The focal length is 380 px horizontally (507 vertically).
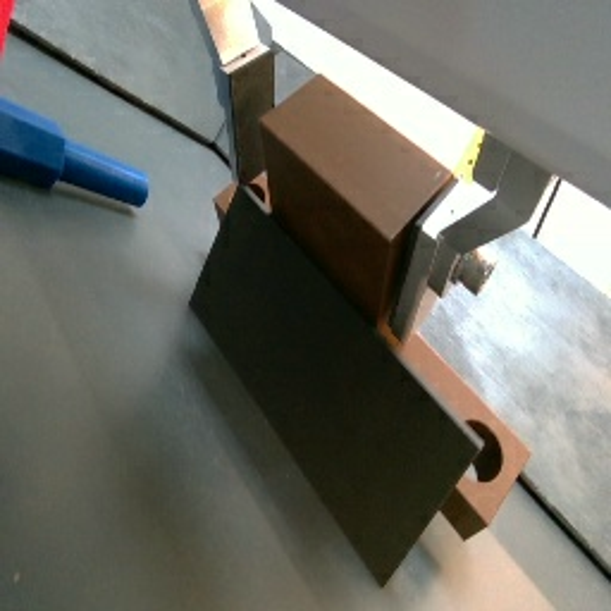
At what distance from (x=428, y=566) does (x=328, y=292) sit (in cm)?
9.0

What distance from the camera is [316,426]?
0.452ft

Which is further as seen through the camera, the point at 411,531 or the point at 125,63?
the point at 125,63

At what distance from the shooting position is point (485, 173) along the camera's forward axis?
9.0cm

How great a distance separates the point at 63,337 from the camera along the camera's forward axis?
0.112 metres

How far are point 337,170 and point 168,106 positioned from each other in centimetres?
37.3

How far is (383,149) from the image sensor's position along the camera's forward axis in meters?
0.121

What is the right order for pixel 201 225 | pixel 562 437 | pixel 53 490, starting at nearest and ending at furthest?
pixel 53 490, pixel 201 225, pixel 562 437

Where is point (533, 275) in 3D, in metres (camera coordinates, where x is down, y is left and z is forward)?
(-0.026, -0.248, 0.391)

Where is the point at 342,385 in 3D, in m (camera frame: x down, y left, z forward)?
(0.021, -0.016, 0.133)

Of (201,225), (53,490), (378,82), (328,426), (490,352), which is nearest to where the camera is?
(53,490)

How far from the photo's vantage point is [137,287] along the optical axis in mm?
157

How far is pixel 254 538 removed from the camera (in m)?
0.104

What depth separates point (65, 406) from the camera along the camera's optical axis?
0.316 ft

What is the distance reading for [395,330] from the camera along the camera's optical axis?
0.128m

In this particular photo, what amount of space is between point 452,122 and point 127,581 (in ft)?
2.421

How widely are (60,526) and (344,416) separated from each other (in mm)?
86

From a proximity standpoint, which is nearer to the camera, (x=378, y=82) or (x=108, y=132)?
(x=108, y=132)

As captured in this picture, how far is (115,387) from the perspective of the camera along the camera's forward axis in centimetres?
11.1

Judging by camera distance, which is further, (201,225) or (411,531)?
(201,225)

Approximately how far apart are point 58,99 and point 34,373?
230mm

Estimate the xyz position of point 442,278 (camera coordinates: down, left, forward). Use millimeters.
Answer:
(-6, -39, 102)

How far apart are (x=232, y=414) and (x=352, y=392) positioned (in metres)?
0.044
